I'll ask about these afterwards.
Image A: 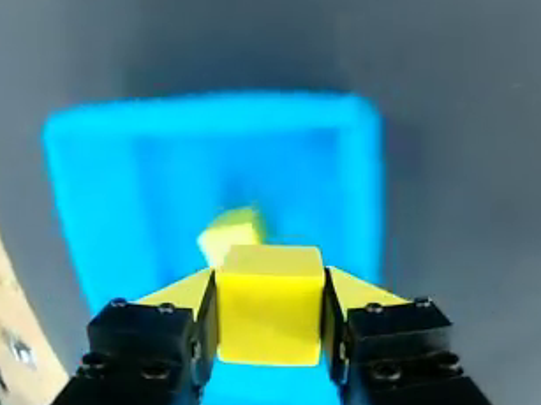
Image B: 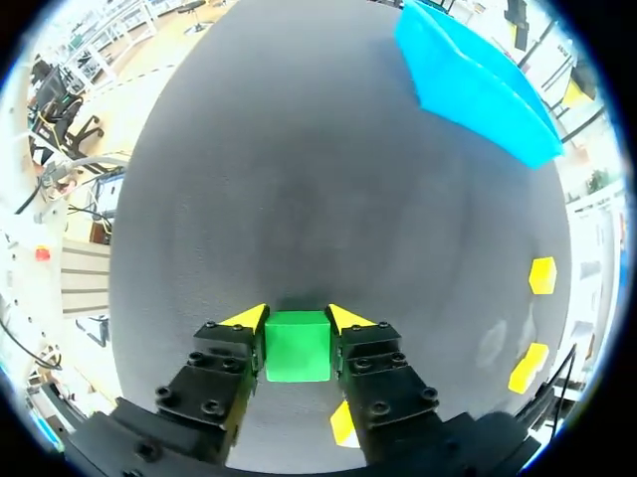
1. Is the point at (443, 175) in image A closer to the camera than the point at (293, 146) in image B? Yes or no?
No
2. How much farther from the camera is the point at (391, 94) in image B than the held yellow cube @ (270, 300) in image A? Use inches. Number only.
1
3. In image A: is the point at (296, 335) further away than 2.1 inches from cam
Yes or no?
Yes
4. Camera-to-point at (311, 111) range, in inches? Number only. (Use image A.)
6
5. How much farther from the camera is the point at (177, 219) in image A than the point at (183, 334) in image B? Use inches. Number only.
6
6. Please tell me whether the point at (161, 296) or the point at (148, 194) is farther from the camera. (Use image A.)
point at (148, 194)
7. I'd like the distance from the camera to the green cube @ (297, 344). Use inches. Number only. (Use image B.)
3
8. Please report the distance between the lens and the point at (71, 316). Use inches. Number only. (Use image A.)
14
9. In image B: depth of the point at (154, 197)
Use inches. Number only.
5
